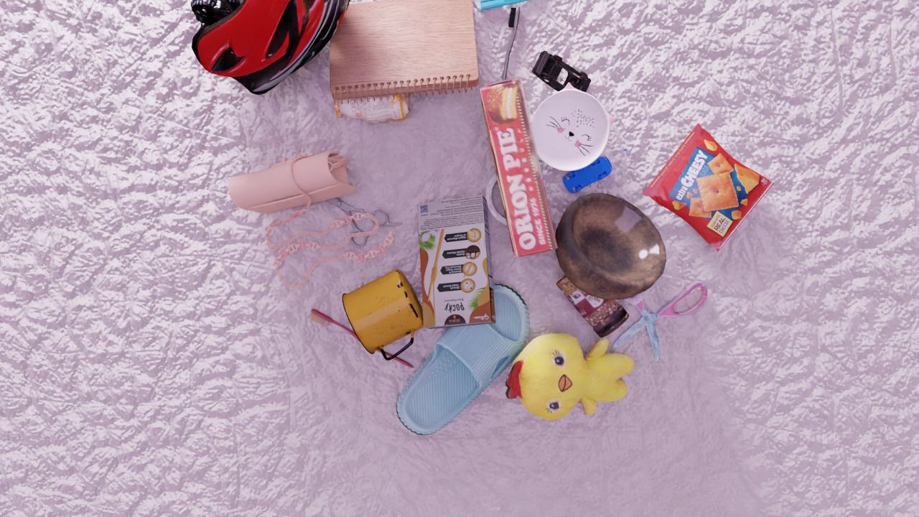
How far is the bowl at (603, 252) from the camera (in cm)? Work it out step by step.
Opposite edges: (556, 251), (666, 251)
Physical size ~ 15.9 cm
Size in the image = 666 - 556 = 110 px
Focal length ~ 660 px
Distance = focal length * physical size / size in the image = 660 * 15.9 / 110 = 95.4 cm
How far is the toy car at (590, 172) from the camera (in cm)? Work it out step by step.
Opposite edges: (564, 186), (611, 163)
Physical size ~ 7.9 cm
Size in the image = sqrt((611 - 564)**2 + (186 - 163)**2) = 52 px
Distance = focal length * physical size / size in the image = 660 * 7.9 / 52 = 100.3 cm
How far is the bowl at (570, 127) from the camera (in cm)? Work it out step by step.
Opposite edges: (569, 83), (569, 171)
Physical size ~ 13.0 cm
Size in the image = 171 - 83 = 88 px
Distance = focal length * physical size / size in the image = 660 * 13.0 / 88 = 97.5 cm
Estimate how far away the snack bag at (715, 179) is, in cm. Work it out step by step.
Opposite edges: (670, 159), (745, 217)
Physical size ~ 14.2 cm
Size in the image = sqrt((745 - 670)**2 + (217 - 159)**2) = 95 px
Distance = focal length * physical size / size in the image = 660 * 14.2 / 95 = 98.7 cm
